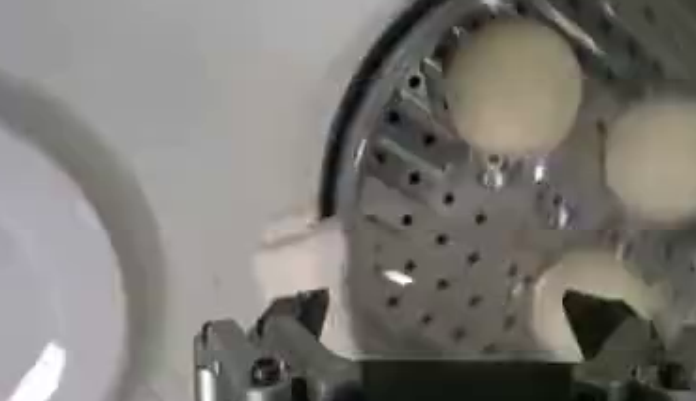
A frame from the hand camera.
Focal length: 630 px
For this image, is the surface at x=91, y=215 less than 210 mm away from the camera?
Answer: no
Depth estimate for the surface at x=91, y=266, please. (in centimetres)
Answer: 46.8
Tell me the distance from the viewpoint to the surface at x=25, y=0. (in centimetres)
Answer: 42.8
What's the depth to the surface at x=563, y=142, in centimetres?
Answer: 37.0
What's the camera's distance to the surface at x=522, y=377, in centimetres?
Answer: 13.6
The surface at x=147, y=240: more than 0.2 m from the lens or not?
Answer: yes
